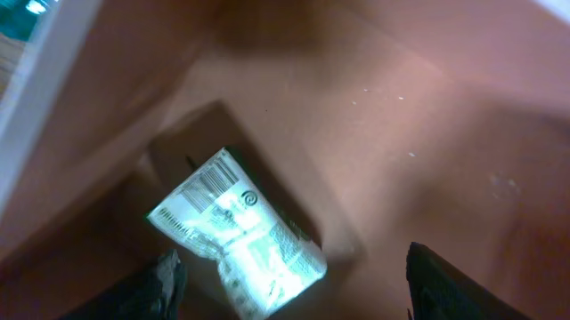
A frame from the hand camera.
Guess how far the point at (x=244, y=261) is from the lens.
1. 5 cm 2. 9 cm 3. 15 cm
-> 3.
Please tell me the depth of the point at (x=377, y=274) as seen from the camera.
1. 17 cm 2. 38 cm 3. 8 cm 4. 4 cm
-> 1.
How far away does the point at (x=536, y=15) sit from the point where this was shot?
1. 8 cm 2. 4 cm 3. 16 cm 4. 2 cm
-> 1.
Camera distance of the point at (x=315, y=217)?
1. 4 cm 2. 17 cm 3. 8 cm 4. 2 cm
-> 2.
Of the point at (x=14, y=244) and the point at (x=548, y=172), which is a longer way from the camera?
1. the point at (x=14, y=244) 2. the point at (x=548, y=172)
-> 2.
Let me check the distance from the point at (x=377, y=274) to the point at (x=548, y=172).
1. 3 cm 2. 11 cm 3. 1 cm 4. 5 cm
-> 2.
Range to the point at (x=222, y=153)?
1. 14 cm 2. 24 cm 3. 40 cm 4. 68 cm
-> 1.
